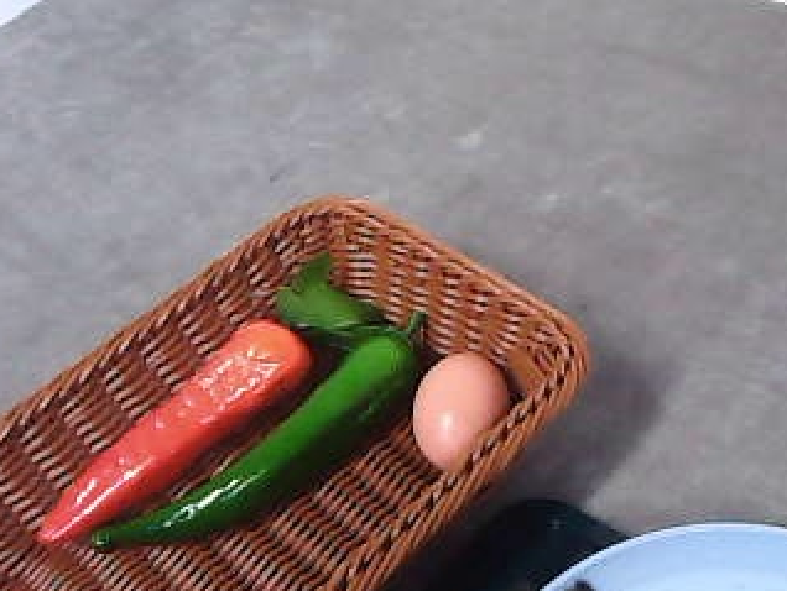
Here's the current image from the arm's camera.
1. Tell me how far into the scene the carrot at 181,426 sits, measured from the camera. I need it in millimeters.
493 millimeters.
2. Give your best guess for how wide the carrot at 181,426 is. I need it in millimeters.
30 millimeters.
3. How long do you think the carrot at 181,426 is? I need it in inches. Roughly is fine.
5 inches.
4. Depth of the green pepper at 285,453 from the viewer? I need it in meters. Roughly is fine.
0.48 meters.
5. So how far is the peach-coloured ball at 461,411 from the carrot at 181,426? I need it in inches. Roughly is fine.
5 inches.
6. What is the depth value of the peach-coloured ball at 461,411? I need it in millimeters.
466 millimeters.
